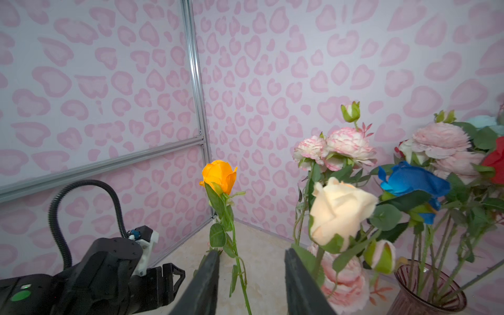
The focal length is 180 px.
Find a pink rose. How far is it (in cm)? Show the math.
Location: (440, 139)
Endpoints: (441, 122), (441, 158)
Apparent span = 158 − 122 = 36 px
Real span ≈ 6.3 cm
Distance = focal length × real span / apparent span = 180 × 6.3 / 36 = 31.5 cm
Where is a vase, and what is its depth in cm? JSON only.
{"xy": [410, 304], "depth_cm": 33.5}
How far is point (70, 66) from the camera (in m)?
0.498
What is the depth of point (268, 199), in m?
0.788
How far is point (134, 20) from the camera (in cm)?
61.2
